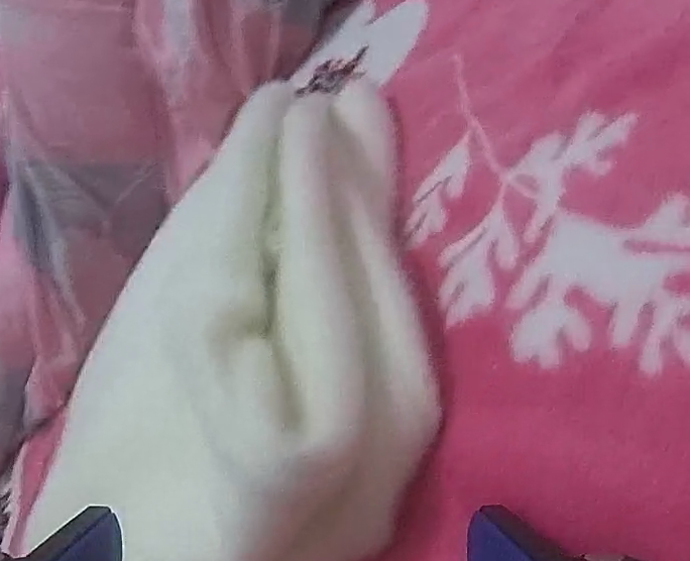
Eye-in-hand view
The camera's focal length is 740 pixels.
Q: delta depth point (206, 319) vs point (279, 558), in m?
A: 0.041 m
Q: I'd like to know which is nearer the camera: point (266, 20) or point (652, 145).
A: Point (652, 145)
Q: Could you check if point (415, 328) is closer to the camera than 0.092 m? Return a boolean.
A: False
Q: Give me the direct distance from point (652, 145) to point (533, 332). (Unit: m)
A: 0.054 m
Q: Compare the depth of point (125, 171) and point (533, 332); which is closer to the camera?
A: Point (533, 332)
